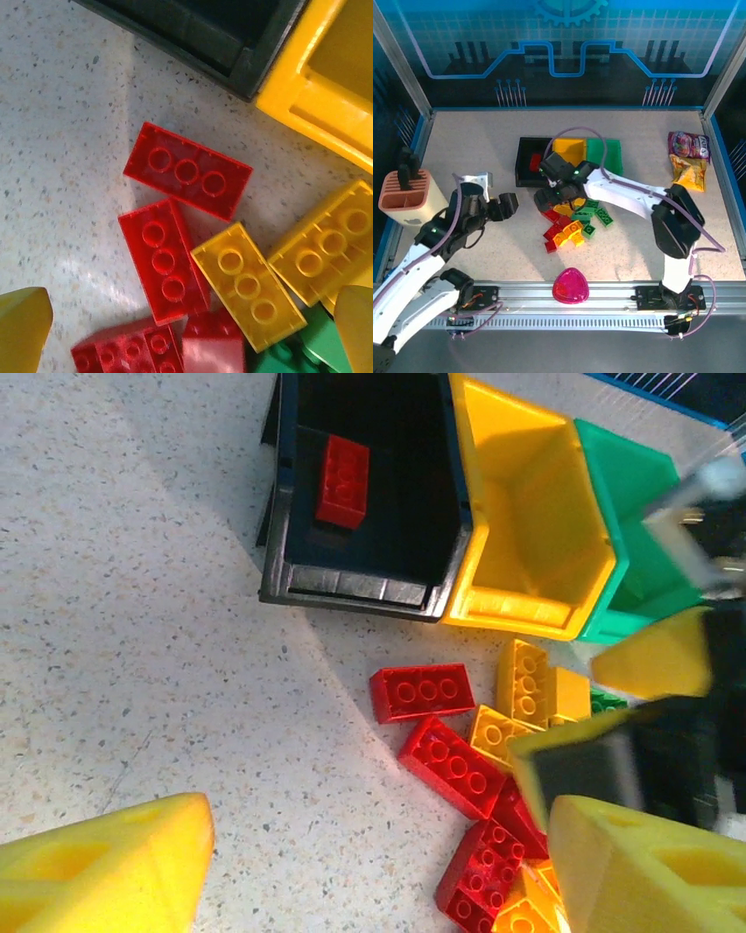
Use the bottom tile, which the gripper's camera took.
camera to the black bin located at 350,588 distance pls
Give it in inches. 11.0
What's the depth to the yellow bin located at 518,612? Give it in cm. 32.4
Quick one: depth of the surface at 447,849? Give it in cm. 28.2
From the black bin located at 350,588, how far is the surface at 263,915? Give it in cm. 18.6
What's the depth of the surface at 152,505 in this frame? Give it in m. 0.286
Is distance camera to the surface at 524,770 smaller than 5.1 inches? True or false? false
